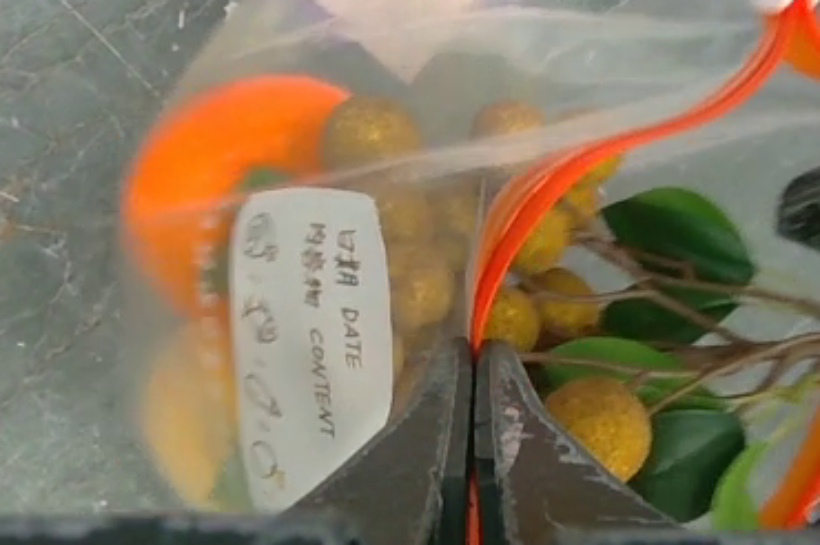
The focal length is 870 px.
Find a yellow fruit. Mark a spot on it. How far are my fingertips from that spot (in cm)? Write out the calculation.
Where the fingertips would meet: pixel (474, 356), depth ≈ 14.9 cm
Yellow fruit: pixel (595, 406), depth ≈ 20.2 cm
Ahead = object depth - fingertip depth = 20.2 - 14.9 = 5.3 cm
Right of the fingertips ≈ 2.7 cm
Down from the fingertips ≈ 1.9 cm
Straight-line distance = √(ahead² + right² + down²) = √(5.3² + 2.7² + 1.9²) = 6.2 cm
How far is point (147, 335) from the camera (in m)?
0.353
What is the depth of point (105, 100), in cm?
35.8
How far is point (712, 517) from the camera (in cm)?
20.8
